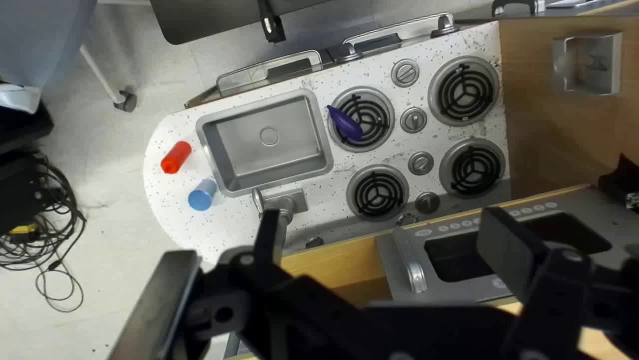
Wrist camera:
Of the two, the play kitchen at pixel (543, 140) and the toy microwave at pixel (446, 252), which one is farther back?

the play kitchen

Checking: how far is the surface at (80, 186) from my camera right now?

1.404 metres

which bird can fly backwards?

hummingbird

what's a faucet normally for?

running water into a sink

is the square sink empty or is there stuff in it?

It's empty, but the sink is rectangular rather than square.

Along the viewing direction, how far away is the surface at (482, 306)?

0.097 metres

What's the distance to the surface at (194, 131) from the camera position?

0.747 metres

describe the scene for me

A toy kitchen seen from above, with a speckled white counter, a grey sink and a stove. A few small items sit on top, and black gripper parts show along the bottom edge. Tangled black cables lie on the floor to the left.

